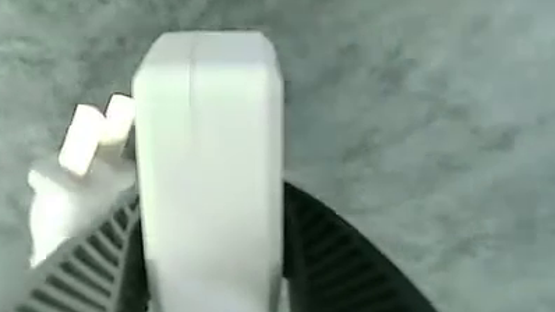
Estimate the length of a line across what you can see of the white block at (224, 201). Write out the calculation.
Actual span ≈ 2.4 cm
Endpoints: (140, 201), (282, 201)
Span in the image = 282 - 140 = 142 px
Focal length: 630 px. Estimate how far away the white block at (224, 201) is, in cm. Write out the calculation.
Distance = focal length × actual span / span in the image = 630 × 2.4 / 142 = 10.6 cm
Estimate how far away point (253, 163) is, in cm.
10.3
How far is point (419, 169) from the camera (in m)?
0.147
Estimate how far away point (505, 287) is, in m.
0.154
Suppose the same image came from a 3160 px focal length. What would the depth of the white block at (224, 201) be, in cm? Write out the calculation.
Distance = focal length × actual span / span in the image = 3160 × 2.4 / 142 = 53.4 cm
